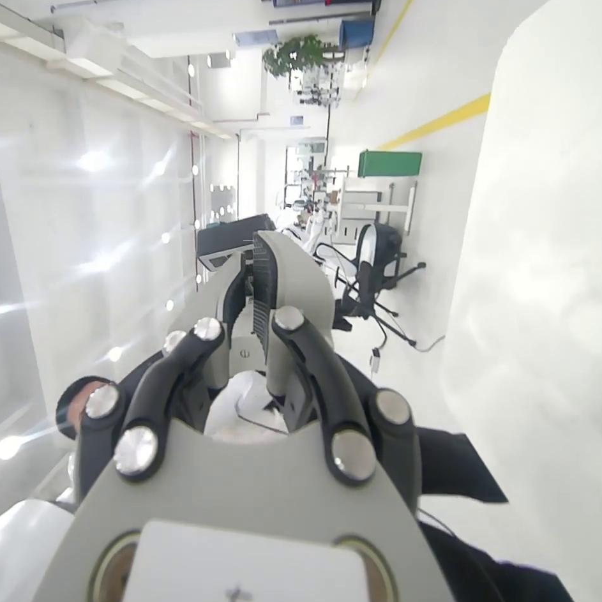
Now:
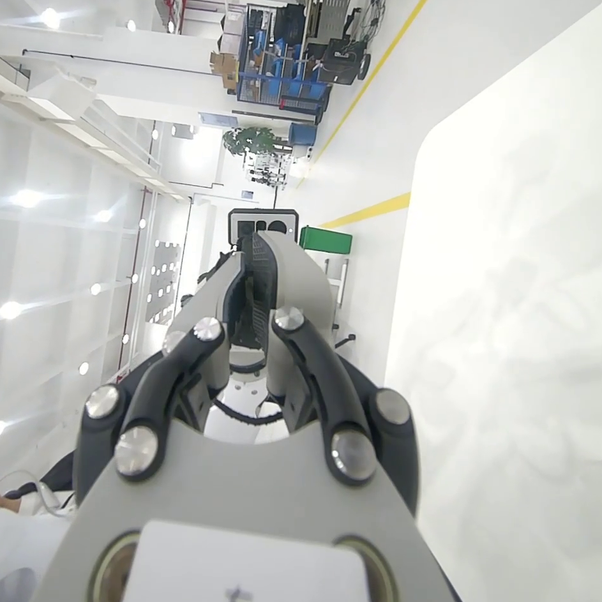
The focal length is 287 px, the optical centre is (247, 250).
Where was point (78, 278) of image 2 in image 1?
[149, 230]
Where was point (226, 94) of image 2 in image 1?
[261, 2]
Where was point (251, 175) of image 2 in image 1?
[298, 96]
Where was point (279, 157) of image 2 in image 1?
[330, 67]
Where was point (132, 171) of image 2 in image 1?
[176, 117]
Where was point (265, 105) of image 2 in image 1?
[307, 4]
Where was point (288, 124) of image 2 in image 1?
[337, 23]
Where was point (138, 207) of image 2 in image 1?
[189, 154]
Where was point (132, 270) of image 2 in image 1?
[193, 216]
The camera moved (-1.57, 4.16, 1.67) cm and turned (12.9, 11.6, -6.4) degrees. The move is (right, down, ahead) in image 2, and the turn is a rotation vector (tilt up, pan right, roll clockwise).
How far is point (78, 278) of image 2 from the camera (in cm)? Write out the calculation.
Same point in image 1: (149, 230)
Lens distortion: small
Without the rotation = (149, 230) rotated by (-12.9, -11.6, 6.4) degrees = (77, 281)
Shift in y = 281 - 278 = 3 px, too small to triangulate
Estimated depth ~ 558.4 cm
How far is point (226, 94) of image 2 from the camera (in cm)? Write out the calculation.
Same point in image 1: (261, 2)
Lens distortion: small
Without the rotation = (261, 2) rotated by (-12.9, -11.6, 6.4) degrees = (225, 97)
Shift in y = 97 - 94 = 3 px, too small to triangulate
Estimated depth ~ 505.7 cm
